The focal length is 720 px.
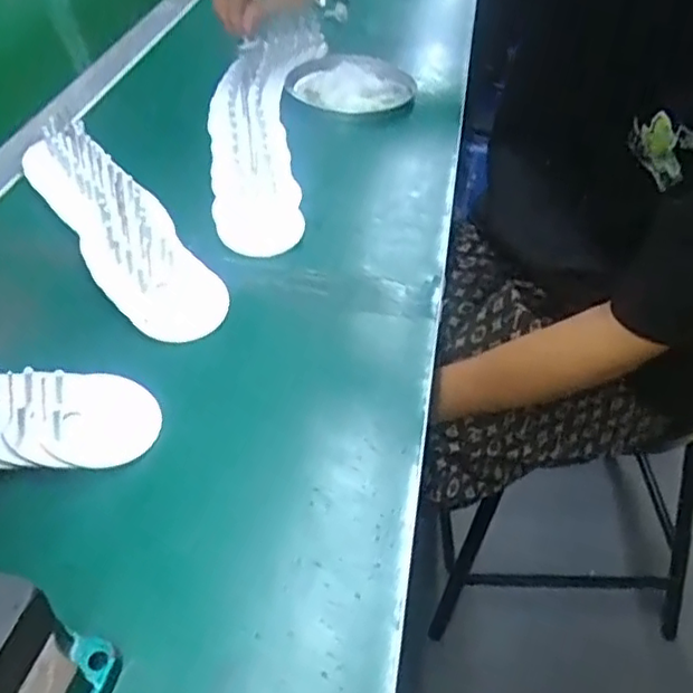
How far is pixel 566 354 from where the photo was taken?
597 mm

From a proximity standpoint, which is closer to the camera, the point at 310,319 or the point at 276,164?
the point at 310,319

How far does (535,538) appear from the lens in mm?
1231

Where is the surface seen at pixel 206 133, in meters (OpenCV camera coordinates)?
(-0.119, -0.181, 0.608)

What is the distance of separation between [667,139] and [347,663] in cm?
48.1

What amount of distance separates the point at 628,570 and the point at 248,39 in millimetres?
1041

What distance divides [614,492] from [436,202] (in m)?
0.793

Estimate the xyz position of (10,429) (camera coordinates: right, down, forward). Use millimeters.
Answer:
(-171, 42, 365)

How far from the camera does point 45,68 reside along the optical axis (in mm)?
1482

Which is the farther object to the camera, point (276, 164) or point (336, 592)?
point (276, 164)

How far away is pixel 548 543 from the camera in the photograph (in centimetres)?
123.5

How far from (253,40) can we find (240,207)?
0.807ft

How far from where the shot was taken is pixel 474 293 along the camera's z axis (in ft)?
2.566

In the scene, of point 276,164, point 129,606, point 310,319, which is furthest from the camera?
point 276,164

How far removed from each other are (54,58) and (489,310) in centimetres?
119.3

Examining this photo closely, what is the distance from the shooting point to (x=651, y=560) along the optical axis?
1216mm

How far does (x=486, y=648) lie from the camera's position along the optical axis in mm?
1164

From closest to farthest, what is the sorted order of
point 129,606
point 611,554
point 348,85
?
point 129,606 → point 348,85 → point 611,554

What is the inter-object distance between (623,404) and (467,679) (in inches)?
26.57

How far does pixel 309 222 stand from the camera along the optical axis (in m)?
0.527

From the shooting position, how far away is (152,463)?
37.3 centimetres

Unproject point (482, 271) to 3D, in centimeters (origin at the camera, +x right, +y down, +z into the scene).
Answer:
(14.9, -8.3, 78.5)

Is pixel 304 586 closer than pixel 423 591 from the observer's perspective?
Yes
